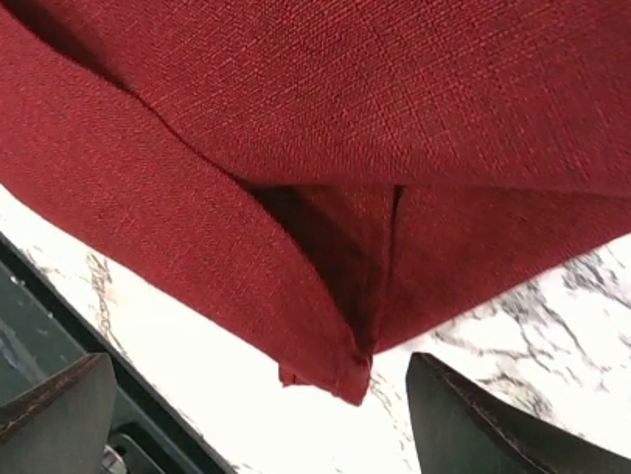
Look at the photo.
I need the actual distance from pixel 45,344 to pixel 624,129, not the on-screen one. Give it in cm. Estimated: 29.8 cm.
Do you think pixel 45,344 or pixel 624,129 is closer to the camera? Looks like pixel 624,129.
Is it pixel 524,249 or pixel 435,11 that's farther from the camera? Pixel 524,249 is more distant.
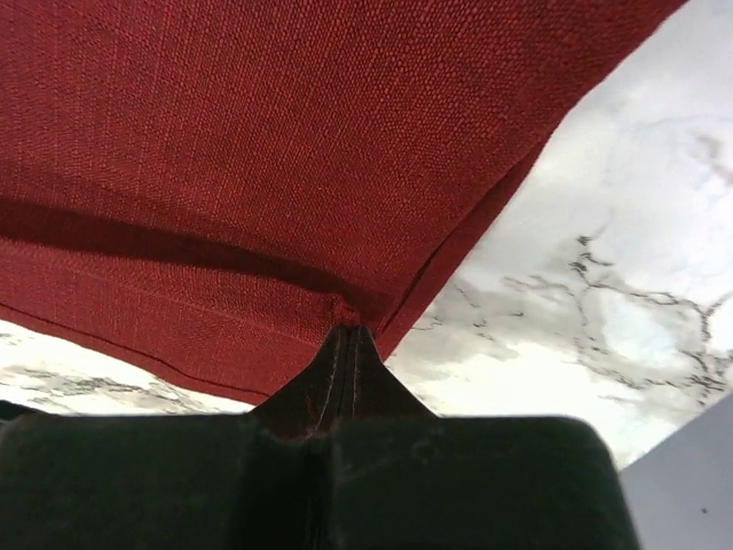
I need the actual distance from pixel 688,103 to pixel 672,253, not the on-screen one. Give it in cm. Estimated: 4.6 cm.
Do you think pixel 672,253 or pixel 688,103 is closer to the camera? Looks like pixel 688,103.
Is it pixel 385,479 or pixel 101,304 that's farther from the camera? Pixel 101,304 is more distant.
